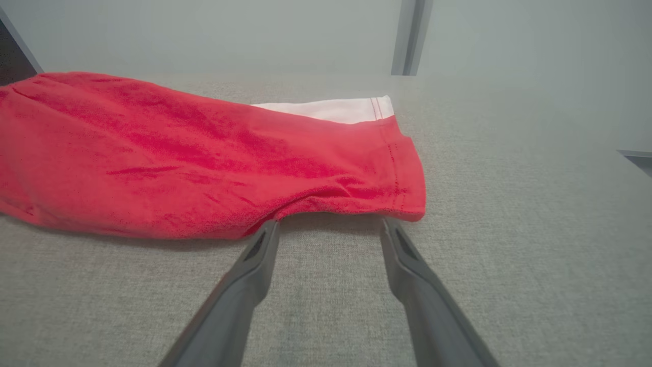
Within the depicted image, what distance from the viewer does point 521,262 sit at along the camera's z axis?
5.58 inches

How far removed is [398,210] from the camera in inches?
5.54

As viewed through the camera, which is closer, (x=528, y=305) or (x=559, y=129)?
(x=528, y=305)

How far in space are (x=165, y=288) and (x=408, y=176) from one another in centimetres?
15.1

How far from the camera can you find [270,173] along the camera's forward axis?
6.67 inches

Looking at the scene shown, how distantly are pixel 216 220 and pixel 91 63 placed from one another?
0.831 m

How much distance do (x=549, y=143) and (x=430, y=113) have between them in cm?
11.3

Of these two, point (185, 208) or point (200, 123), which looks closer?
point (185, 208)

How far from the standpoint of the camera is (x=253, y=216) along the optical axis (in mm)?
134

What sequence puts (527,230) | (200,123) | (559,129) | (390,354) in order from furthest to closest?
(559,129), (200,123), (527,230), (390,354)

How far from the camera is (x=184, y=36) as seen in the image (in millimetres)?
587

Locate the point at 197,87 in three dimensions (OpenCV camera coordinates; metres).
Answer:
(-0.158, -0.145, 0.309)

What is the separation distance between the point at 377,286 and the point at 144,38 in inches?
31.03

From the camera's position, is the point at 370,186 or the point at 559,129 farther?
the point at 559,129

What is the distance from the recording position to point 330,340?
0.378 feet

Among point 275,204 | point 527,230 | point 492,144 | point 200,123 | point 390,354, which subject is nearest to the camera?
point 390,354

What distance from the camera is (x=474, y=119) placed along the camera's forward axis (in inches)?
10.06

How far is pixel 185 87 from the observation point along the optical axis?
312 millimetres

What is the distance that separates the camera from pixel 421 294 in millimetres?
71

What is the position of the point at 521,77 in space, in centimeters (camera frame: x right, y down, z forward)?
(49.9, -32.3, 61.8)

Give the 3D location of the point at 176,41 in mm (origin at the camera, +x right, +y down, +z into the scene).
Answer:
(-358, -394, 595)
